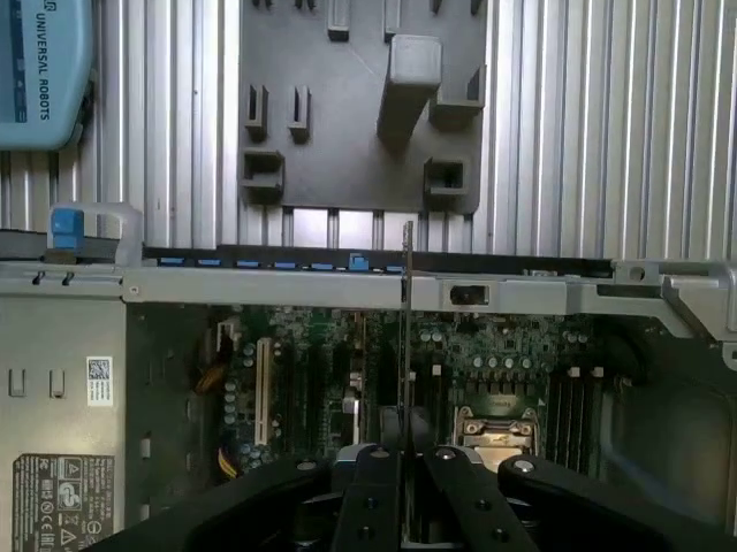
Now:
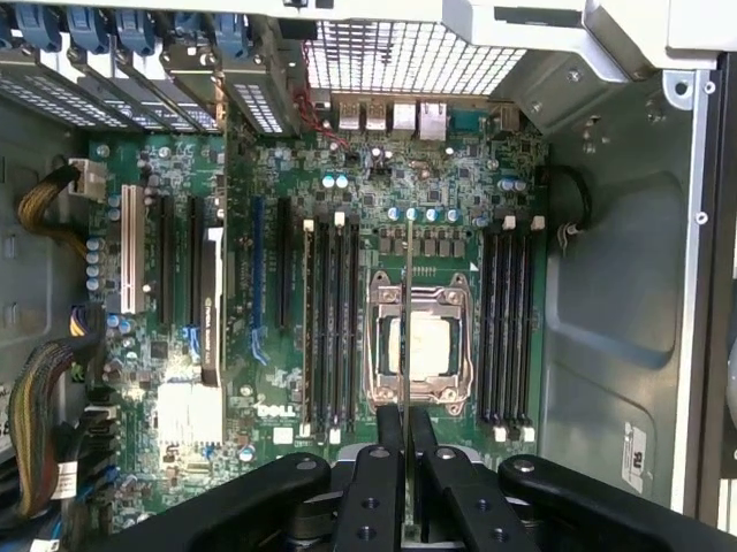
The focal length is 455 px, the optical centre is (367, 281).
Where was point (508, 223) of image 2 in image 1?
[573, 373]
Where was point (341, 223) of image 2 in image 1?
[438, 374]
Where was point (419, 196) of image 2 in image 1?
[498, 344]
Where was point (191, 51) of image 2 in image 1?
hidden
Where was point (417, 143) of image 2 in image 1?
hidden
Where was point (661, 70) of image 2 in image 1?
[722, 342]
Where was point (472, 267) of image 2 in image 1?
[540, 402]
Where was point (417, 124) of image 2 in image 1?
hidden
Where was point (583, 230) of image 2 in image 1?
[637, 386]
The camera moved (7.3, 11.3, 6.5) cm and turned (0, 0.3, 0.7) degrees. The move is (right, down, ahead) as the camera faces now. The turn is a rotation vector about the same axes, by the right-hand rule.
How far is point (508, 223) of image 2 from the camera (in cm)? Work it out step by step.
In image 1: (573, 373)
Lens distortion: small
Corrected for the turn = (573, 373) rotated by (0, -0.3, -0.7) degrees = (571, 370)
Parallax in y = 370 - 223 = 147 px
Pixels from centre = 370 - 281 = 89 px
Depth = (focal length * move down - pixels from centre * move ahead) / parallax = (455 * 11.3 - 89 * 6.5) / 147 = (5141.5 - 578.5) / 147 = 4563 / 147 = 31.0 cm
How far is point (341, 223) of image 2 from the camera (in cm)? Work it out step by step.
In image 1: (438, 374)
Lens distortion: small
Corrected for the turn = (438, 374) rotated by (0, -0.3, -0.7) degrees = (437, 373)
Parallax in y = 373 - 223 = 150 px
Pixels from centre = 373 - 281 = 92 px
Depth = (focal length * move down - pixels from centre * move ahead) / parallax = (455 * 11.3 - 92 * 6.5) / 150 = (5141.5 - 598) / 150 = 4543.5 / 150 = 30.3 cm
